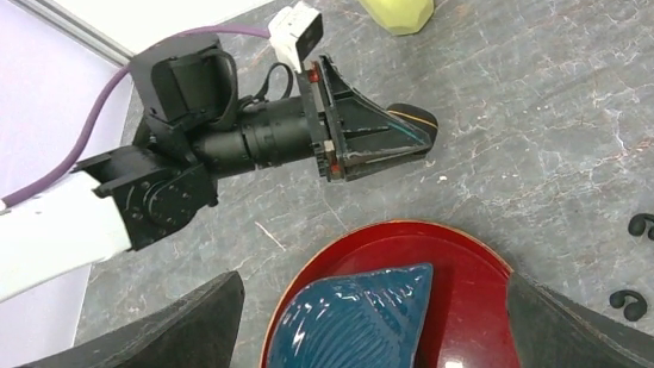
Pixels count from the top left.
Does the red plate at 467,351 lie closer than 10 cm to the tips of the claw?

No

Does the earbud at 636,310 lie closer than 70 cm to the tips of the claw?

Yes

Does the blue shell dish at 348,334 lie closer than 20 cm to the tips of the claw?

No

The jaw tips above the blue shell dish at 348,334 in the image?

Yes

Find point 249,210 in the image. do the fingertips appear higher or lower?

Lower

